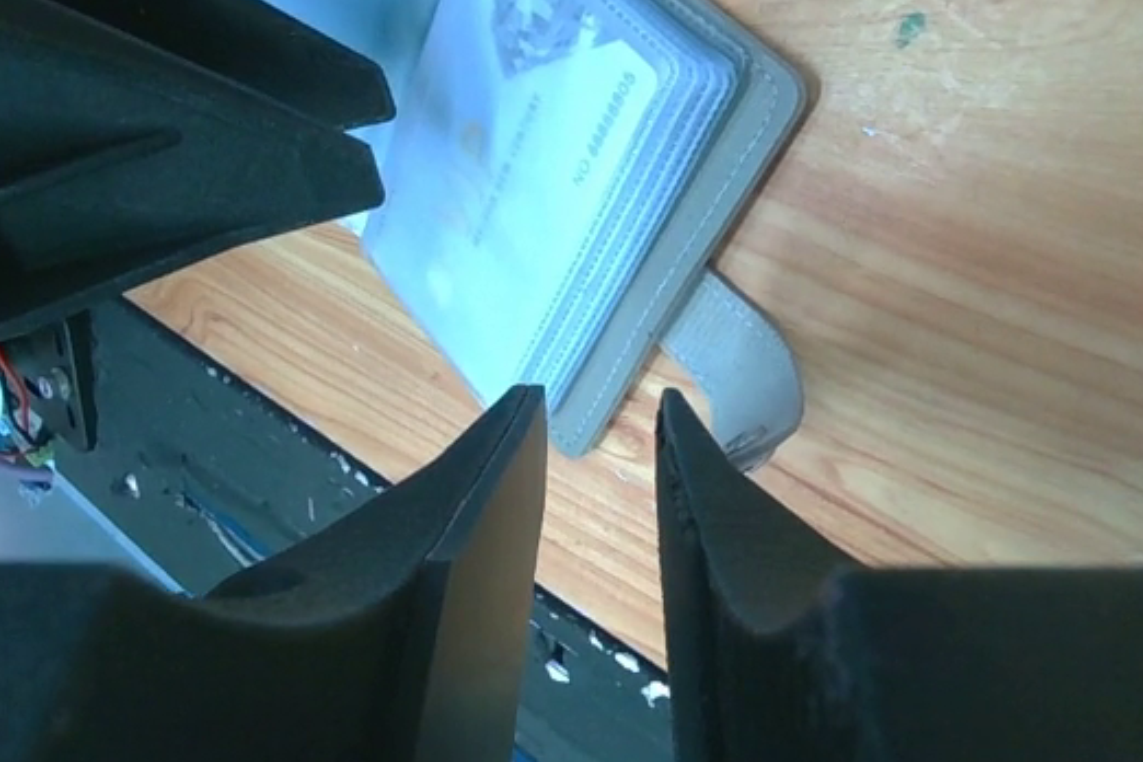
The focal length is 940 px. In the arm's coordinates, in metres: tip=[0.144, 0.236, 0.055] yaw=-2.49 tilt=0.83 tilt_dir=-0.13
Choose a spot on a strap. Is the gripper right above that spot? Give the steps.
Strap: at (741, 371)
Where the gripper would land: (728, 338)
Offset right in the picture ≈ 0.002 m
Offset up in the picture ≈ -0.007 m
Picture right, in the arm's axes = (cos(yaw), sin(yaw)) = (cos(-2.49), sin(-2.49)) = (-0.795, -0.606)
Picture up, in the arm's axes = (-sin(yaw), cos(yaw)) = (0.606, -0.795)
Move = offset right * picture right + offset up * picture up = 0.002 * (-0.795, -0.606) + (-0.007) * (0.606, -0.795) = (-0.006, 0.004) m
Goal = tip + move = (0.144, 0.236) + (-0.006, 0.004) = (0.138, 0.240) m
Length of the move = sqrt((-0.006)^2 + 0.004^2) = 0.007 m
Lined up (within 0.02 m)? 0.007 < 0.02, so yes
